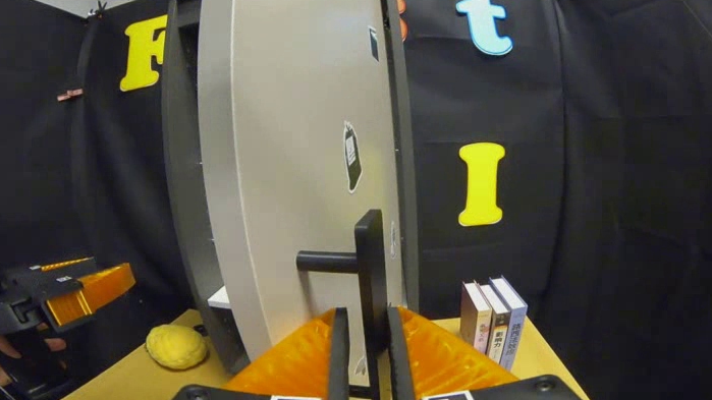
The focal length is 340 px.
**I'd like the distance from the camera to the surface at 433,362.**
Around 89 mm.

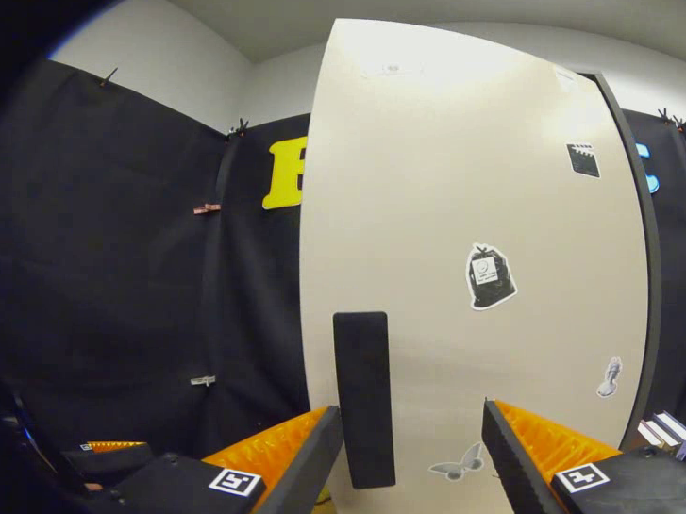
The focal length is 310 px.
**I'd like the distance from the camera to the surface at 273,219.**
Around 982 mm.

